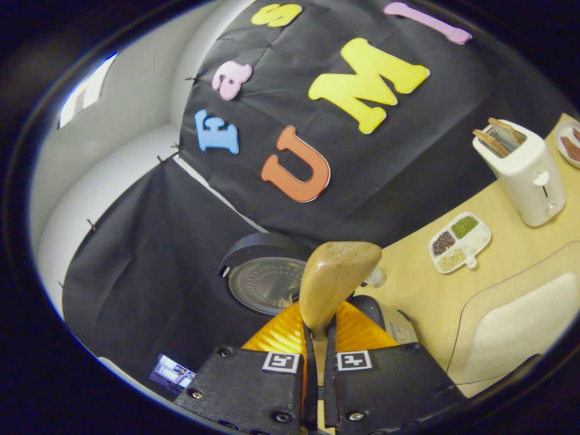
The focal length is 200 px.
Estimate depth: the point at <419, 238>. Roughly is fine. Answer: 531 millimetres
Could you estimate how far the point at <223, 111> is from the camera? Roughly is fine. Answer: 801 millimetres
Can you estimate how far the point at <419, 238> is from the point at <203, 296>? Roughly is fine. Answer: 1140 millimetres
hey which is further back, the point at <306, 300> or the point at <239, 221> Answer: the point at <239, 221>
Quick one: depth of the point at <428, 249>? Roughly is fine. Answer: 452 millimetres
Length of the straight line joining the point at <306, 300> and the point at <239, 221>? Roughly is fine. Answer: 997 millimetres
